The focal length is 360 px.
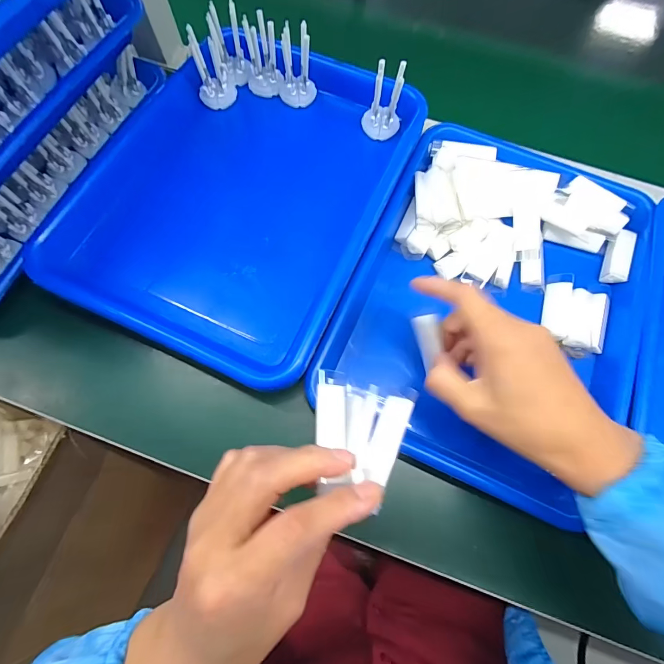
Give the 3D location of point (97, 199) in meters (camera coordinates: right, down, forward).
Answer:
(-0.210, -0.118, 0.325)

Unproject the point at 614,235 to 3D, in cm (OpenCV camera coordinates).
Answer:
(27.3, -9.3, 34.8)

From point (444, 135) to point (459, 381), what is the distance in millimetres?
273

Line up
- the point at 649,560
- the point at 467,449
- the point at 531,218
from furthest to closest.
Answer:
the point at 531,218 > the point at 467,449 > the point at 649,560

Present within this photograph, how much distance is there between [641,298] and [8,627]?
720 mm

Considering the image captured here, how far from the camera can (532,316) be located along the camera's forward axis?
0.34 m

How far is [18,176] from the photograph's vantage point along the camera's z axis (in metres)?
0.33

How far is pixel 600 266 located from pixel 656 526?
25.9 cm

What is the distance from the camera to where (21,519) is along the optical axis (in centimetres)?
34.4

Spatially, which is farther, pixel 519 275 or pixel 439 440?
pixel 519 275

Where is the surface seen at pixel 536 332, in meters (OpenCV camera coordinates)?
(0.131, 0.000, 0.232)

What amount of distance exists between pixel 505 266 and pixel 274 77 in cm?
30.7

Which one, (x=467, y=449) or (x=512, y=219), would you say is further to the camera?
(x=512, y=219)

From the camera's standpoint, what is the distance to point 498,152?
0.36m

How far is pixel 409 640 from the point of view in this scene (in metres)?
0.32

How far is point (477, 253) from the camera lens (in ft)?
1.13

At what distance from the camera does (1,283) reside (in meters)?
0.32

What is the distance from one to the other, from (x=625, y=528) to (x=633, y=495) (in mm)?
18

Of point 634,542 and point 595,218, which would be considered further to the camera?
point 595,218

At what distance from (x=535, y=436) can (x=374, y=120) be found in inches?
12.47

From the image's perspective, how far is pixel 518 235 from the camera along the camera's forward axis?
341 millimetres

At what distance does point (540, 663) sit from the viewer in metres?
0.27

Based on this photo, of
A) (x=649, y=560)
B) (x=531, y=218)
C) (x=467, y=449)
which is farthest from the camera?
(x=531, y=218)
